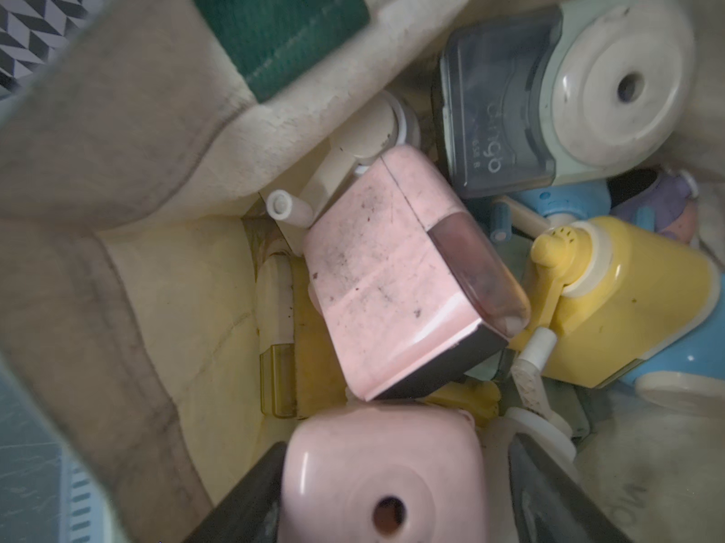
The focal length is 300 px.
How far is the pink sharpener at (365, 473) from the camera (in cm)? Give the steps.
Real size: about 5.3 cm
Edge pixels: (282, 473), (483, 473)
Size in pixels = 483 - 282 = 201 px
Depth = focal length * real size / size in pixels = 300 * 5.3 / 201 = 7.9 cm
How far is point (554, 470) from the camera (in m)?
0.073
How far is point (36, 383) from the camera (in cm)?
6.3
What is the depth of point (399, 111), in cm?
12.5
